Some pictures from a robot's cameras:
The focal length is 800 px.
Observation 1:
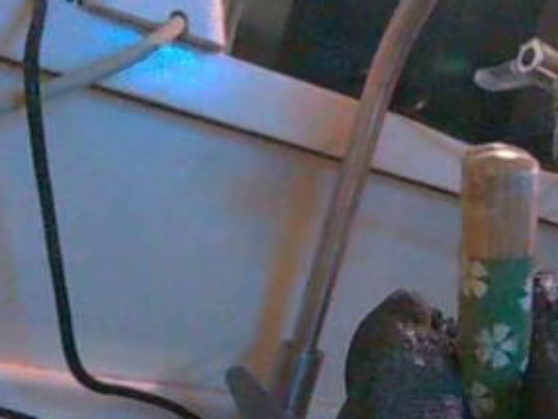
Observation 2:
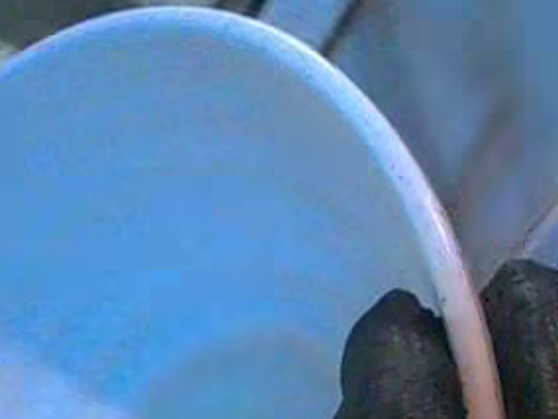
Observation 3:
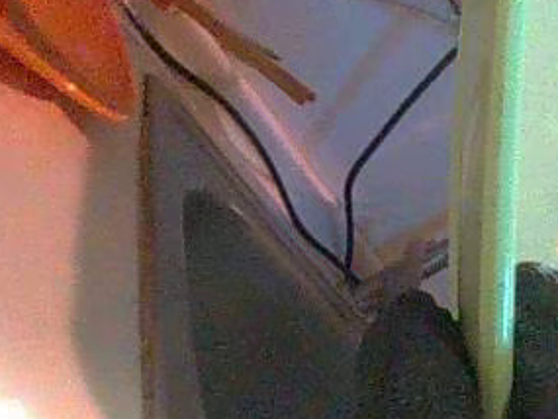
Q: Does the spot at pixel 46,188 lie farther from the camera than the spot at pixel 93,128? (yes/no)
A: no
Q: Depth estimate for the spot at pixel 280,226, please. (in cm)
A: about 60.2 cm
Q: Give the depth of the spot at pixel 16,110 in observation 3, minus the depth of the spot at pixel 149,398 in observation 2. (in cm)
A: 13.1 cm
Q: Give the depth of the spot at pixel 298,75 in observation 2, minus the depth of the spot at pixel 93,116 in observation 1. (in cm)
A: -35.4 cm
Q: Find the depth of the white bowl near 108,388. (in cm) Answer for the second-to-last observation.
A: about 17.1 cm
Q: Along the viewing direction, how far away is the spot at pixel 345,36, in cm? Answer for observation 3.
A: about 59.6 cm
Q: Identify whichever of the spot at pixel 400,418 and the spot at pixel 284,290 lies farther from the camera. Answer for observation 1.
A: the spot at pixel 284,290
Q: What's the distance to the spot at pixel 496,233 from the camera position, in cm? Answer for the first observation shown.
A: about 7.5 cm
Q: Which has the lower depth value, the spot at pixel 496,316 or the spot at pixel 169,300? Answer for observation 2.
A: the spot at pixel 496,316
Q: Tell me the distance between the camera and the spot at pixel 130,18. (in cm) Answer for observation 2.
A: about 12.2 cm
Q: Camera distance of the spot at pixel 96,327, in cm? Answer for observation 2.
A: about 17.0 cm
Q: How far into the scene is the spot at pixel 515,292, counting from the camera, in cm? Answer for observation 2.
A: about 7.9 cm
